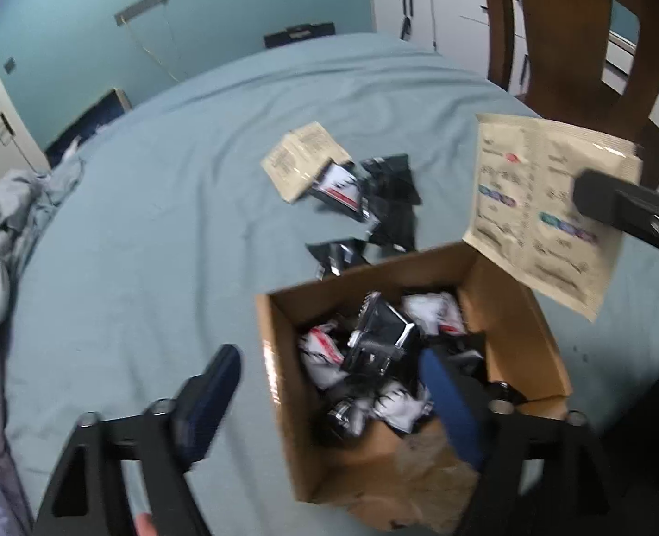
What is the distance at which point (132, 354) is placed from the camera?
237 mm

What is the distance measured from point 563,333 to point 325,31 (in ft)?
5.837

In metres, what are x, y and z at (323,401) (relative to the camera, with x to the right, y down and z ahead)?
(-0.005, 0.102, 0.202)

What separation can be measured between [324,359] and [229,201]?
233 millimetres

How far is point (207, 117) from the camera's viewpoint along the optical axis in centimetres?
48.8

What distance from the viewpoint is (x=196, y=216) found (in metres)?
0.327

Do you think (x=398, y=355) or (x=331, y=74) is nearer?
(x=398, y=355)

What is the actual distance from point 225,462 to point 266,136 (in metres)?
0.421

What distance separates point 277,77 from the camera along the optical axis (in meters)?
0.545

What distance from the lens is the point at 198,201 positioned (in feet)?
1.122

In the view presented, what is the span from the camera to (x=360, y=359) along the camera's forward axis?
0.184 meters

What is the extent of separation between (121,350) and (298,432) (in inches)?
8.95

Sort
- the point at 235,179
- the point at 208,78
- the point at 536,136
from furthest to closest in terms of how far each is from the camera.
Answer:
the point at 208,78
the point at 235,179
the point at 536,136

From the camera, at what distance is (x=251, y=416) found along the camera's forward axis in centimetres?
20.2

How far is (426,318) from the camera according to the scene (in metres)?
0.208

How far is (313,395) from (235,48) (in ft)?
5.899

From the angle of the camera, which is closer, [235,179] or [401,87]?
[235,179]

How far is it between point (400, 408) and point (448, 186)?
0.808 feet

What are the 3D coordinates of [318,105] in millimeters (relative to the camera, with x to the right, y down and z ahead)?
(-19, -282, 440)

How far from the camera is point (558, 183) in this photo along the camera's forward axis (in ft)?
0.284

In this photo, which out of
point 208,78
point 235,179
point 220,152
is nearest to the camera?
point 235,179

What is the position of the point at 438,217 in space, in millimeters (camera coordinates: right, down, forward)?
(115, -54, 284)

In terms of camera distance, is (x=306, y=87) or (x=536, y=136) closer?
(x=536, y=136)
